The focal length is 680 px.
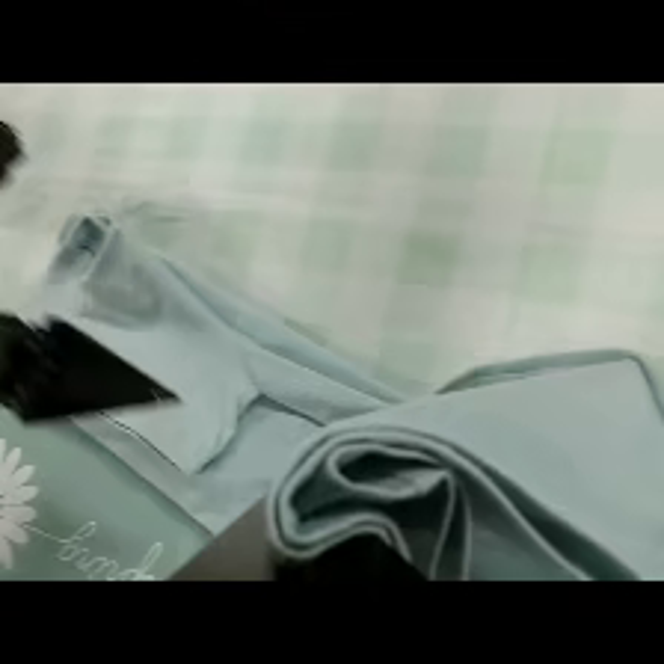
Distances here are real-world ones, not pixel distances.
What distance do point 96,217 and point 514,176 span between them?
33.9 centimetres

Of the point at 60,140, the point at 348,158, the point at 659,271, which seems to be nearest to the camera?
the point at 659,271

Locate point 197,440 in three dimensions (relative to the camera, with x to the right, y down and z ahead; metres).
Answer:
(-0.065, 0.050, 0.483)

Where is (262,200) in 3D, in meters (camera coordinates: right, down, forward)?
(-0.020, -0.130, 0.522)

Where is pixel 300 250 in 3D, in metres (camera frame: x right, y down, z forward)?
(0.009, -0.088, 0.499)

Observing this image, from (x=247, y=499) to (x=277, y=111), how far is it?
30.0 centimetres

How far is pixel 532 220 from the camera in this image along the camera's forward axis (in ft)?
1.419

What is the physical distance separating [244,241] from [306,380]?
12.8cm

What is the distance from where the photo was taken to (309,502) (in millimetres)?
172

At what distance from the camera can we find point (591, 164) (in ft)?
1.395

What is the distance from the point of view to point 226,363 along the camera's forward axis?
0.494m

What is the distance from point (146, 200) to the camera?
0.571 metres

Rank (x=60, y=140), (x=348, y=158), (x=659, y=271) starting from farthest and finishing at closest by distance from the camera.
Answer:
(x=60, y=140), (x=348, y=158), (x=659, y=271)

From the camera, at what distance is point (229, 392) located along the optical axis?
48.5cm

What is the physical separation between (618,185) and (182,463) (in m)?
0.336

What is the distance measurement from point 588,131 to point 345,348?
0.675 ft

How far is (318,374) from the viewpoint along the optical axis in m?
0.466

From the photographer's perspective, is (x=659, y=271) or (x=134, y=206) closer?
(x=659, y=271)

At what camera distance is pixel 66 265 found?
1.917ft

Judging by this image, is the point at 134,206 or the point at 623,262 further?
the point at 134,206

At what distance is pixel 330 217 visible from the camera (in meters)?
0.493

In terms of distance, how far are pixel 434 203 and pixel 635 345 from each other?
0.158 meters
